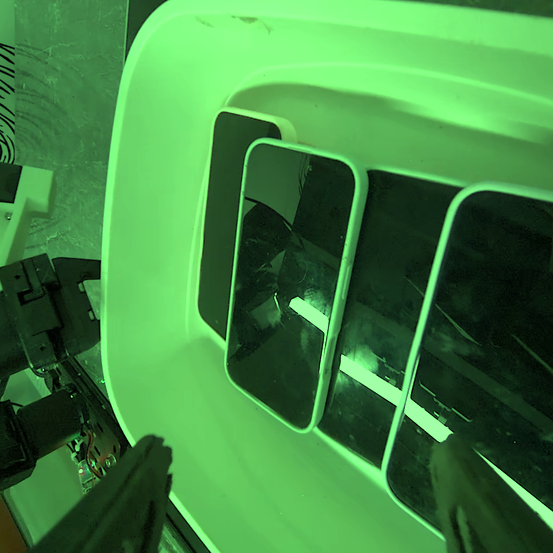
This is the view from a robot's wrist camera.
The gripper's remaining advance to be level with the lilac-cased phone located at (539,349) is 4.3 cm.
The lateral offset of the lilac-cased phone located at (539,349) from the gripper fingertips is 8.8 cm right.
